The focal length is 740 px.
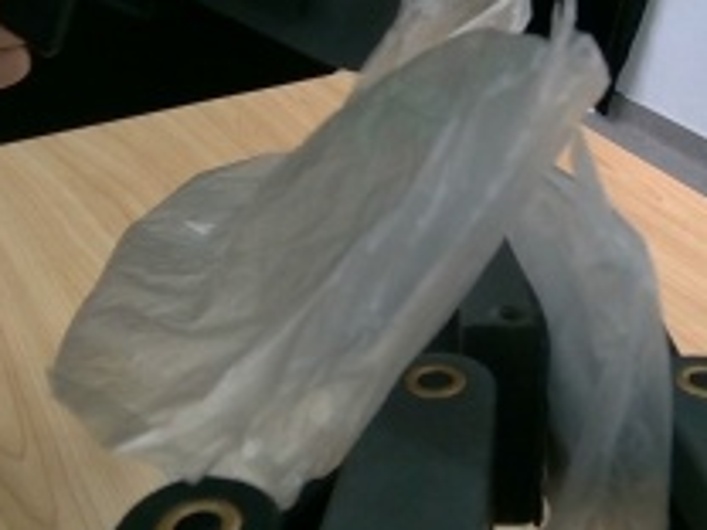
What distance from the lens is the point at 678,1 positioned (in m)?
1.709

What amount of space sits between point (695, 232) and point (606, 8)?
1181 mm

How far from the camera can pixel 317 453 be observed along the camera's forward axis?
0.266 feet

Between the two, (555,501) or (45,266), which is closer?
(555,501)

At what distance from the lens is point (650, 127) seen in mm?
1905

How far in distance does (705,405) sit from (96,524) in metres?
0.307

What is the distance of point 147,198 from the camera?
0.505 meters

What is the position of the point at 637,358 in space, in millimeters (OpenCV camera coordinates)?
(28, 9, 71)

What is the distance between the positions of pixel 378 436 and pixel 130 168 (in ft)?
1.623

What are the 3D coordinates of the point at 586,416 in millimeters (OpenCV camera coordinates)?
(24, 15, 73)

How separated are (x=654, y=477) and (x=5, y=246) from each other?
453 millimetres

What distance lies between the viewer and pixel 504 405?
0.260 feet

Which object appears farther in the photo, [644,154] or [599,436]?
[644,154]

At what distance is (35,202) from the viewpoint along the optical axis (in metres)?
0.491

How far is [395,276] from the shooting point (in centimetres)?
8.8

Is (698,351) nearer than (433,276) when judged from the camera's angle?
No

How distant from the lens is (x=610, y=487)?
0.223 feet
